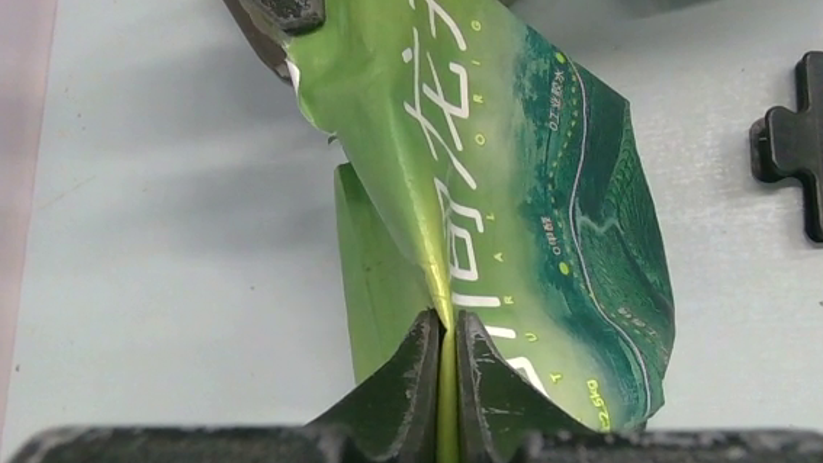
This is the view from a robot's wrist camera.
I want to add a text label beside the black clip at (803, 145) on its side facing the gripper. Should it go to the left or right of the black clip?
[A] right
[B] left
Answer: [B] left
Where would the black clip land, top or bottom, once the image is given a quarter-turn clockwise?
[A] top
[B] bottom
Answer: [B] bottom
